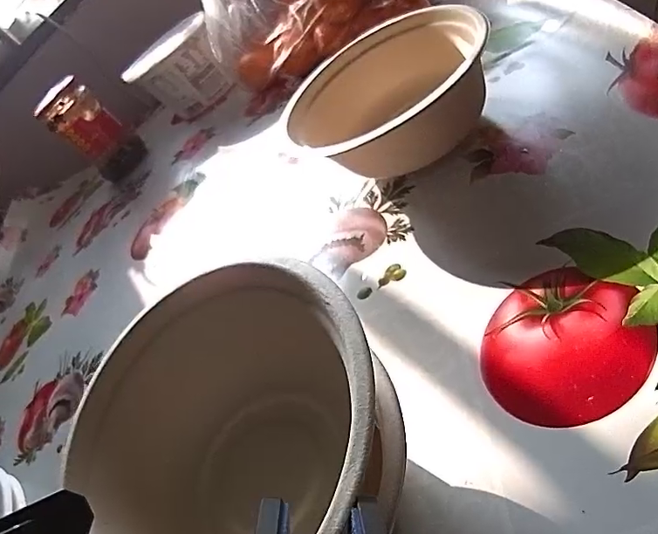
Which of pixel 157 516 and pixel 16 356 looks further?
pixel 16 356

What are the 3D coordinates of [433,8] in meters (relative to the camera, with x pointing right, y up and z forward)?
(0.062, 0.158, 0.294)

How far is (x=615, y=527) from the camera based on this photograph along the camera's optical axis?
0.13 meters

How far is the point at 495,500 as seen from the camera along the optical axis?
15.9cm

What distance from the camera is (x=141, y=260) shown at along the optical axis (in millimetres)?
427

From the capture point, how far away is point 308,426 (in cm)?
18.3

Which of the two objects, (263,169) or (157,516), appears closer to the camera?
(157,516)

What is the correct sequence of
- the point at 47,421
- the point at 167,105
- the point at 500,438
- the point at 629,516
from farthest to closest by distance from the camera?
1. the point at 167,105
2. the point at 47,421
3. the point at 500,438
4. the point at 629,516

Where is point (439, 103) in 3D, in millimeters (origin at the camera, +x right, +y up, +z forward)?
(49, 76, 233)

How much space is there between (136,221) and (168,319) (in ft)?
1.05

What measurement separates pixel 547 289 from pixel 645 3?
1.348ft

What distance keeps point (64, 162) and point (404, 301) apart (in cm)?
78.4

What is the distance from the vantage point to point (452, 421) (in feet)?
0.62

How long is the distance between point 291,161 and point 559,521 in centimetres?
30.0

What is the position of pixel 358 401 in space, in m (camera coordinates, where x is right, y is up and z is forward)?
(0.007, -0.032, 0.125)

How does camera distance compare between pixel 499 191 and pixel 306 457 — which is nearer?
pixel 306 457

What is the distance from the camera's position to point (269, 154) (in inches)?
16.10

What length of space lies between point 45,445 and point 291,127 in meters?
0.29

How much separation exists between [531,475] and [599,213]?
11.7 cm

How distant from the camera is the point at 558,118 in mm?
259

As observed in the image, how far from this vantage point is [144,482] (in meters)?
0.18

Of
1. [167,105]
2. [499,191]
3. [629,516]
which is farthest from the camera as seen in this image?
[167,105]

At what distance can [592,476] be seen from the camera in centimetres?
14.6
